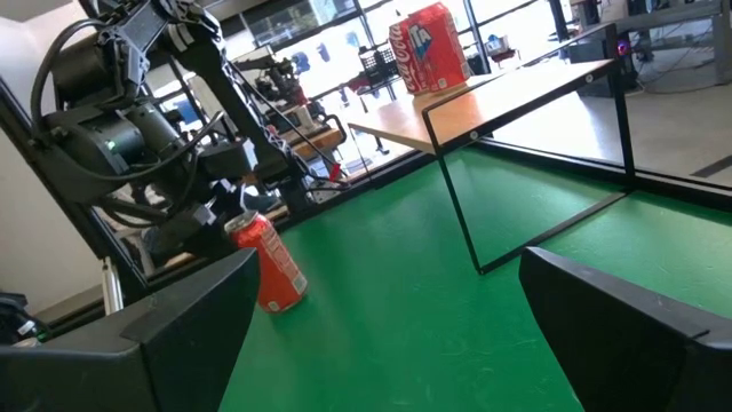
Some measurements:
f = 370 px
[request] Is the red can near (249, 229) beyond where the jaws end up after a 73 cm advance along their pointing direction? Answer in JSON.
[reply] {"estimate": false}
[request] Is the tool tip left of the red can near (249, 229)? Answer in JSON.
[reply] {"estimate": false}
